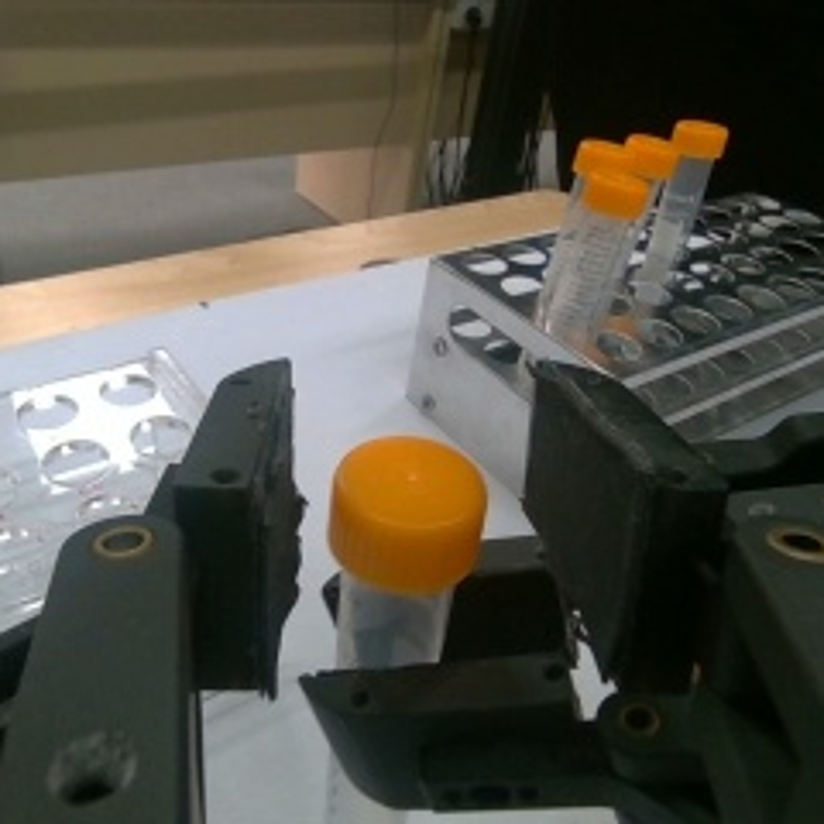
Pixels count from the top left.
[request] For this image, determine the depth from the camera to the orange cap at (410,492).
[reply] 9.9 centimeters
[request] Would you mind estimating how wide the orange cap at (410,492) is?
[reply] 2.0 centimeters
